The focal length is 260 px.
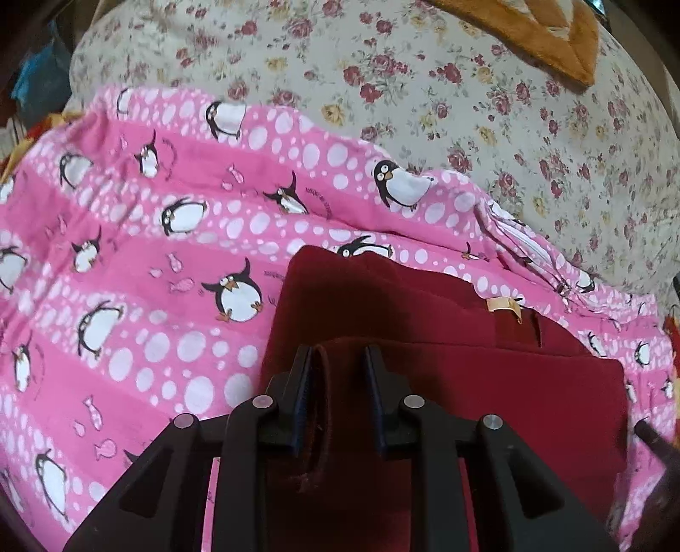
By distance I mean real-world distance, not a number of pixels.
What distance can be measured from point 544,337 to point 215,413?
29.5 cm

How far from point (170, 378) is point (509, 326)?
277 mm

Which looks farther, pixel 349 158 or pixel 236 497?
pixel 349 158

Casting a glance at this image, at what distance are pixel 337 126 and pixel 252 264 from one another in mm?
159

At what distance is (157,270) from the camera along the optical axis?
0.565 ft

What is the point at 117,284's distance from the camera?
0.519ft

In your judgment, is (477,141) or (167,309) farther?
(477,141)

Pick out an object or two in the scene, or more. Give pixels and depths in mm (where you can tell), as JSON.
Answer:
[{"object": "pink penguin-print cloth", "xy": [148, 263], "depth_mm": 176}, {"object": "dark red garment", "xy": [467, 374]}, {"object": "floral bedsheet", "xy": [467, 106], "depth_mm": 213}, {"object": "small cream label", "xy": [503, 305], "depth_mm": 223}, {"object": "orange-brown patterned cushion", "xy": [540, 33]}]

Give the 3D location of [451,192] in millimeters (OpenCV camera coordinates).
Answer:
(101, -83, 212)

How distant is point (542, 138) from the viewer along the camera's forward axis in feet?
0.724

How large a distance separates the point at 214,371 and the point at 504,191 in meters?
0.312

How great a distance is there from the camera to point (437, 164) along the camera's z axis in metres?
0.232

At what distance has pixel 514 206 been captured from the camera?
9.16 inches

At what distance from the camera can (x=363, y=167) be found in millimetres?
214

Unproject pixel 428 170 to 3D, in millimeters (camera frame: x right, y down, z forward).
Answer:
(89, -115, 234)

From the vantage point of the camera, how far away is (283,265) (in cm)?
21.0

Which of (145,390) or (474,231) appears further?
(474,231)

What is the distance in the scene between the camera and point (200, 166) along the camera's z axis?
22.9 centimetres
